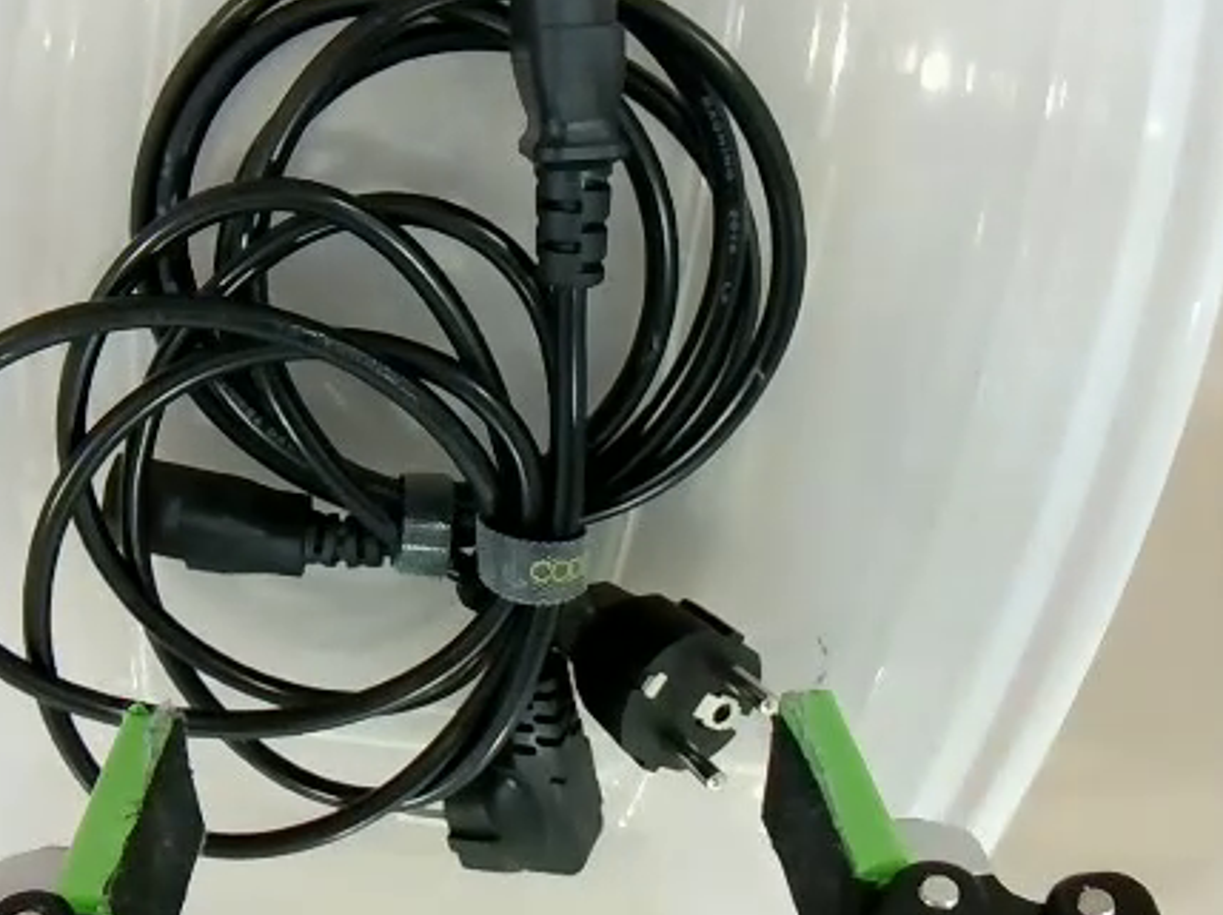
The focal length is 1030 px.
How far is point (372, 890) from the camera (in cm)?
31.0
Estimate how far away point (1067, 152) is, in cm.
21.9
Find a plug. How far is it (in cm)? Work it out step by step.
Position in the image: (665, 674)
Edge pixels: (617, 740), (702, 608)
Span in the image = √((702 - 617)² + (740 - 608)²) = 157 px
Real span ≈ 3.4 cm
Distance from the camera = focal length · real span / span in the image = 1030 · 3.4 / 157 = 22.3 cm
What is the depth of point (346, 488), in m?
0.207
